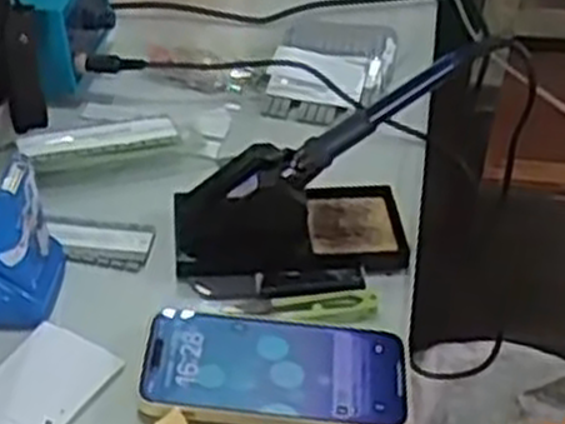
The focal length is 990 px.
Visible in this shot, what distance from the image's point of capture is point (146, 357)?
623 millimetres

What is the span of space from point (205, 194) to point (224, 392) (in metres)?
0.161

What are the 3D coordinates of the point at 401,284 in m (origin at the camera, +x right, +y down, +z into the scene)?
(0.081, 0.050, 0.696)

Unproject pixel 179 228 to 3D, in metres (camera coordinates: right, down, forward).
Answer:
(-0.074, 0.012, 0.706)

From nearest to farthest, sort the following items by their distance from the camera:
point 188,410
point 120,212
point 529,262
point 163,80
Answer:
point 188,410 < point 120,212 < point 163,80 < point 529,262

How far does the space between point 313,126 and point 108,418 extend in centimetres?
35.7

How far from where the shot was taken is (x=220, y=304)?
2.243ft

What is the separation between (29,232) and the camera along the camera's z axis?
0.628 metres

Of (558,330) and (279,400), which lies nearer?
(279,400)

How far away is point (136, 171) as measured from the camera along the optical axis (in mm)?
766

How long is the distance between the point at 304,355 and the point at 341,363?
2.3 centimetres

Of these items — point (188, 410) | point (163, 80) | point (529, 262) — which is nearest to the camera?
point (188, 410)

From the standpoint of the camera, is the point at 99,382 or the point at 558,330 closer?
the point at 99,382

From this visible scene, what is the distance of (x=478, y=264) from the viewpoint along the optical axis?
62.06 inches

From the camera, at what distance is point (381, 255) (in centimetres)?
70.5

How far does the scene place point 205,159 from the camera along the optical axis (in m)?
0.794

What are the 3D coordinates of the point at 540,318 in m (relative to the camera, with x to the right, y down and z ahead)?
(0.419, 0.174, 1.688)

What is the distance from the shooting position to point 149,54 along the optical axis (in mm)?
941

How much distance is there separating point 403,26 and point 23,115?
399 mm

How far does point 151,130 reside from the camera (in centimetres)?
79.2

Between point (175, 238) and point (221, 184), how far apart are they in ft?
0.166

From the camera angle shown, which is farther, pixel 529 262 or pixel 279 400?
pixel 529 262

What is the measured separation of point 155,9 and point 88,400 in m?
0.467
